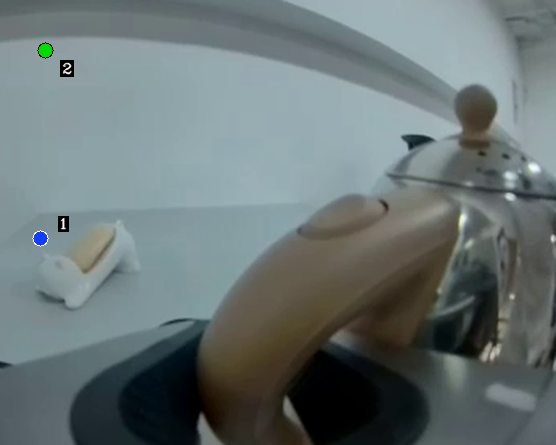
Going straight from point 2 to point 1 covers 0.568 meters.
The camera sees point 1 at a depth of 0.403 meters.
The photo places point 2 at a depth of 0.411 meters.
